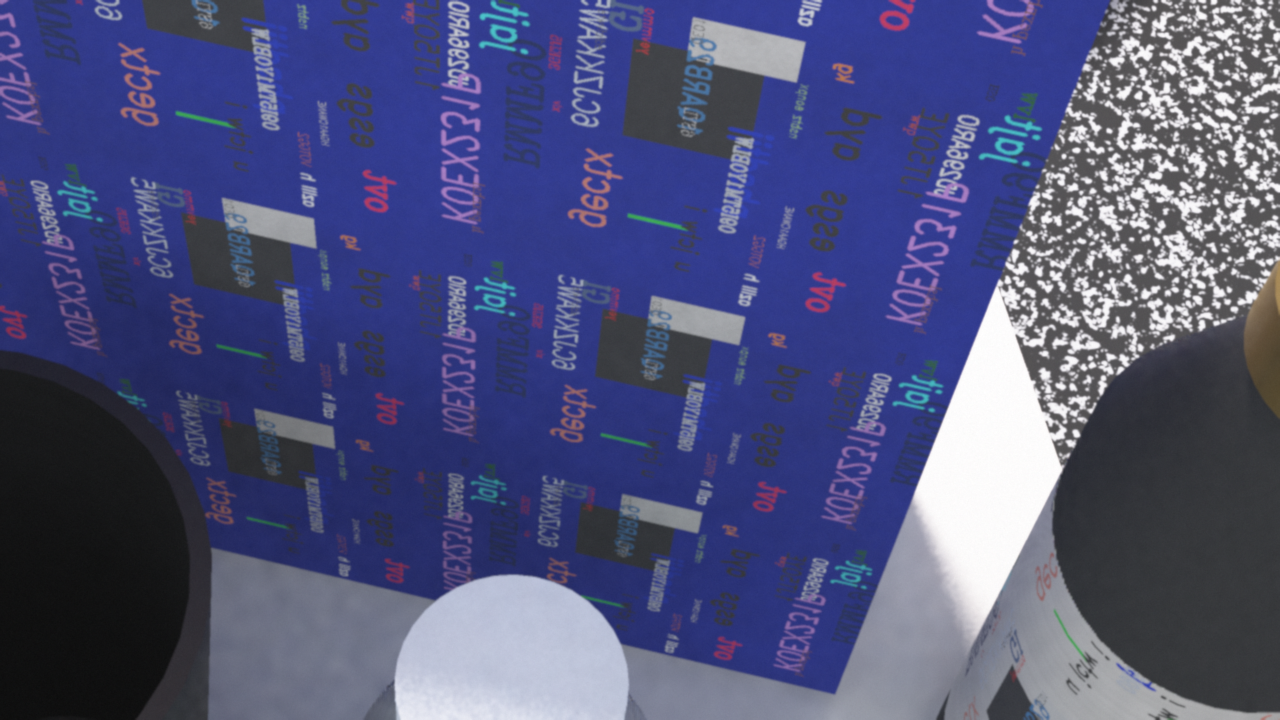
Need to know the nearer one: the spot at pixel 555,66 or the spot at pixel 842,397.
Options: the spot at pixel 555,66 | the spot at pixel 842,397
the spot at pixel 555,66
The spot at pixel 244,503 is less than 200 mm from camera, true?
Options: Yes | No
No
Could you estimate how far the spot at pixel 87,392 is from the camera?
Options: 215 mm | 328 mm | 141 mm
328 mm
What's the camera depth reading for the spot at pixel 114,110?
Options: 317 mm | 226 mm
317 mm
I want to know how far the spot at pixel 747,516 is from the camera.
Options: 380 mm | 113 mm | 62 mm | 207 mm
380 mm
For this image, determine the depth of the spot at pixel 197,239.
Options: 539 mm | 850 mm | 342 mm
342 mm
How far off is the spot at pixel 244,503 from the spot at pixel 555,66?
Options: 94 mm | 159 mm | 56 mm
159 mm
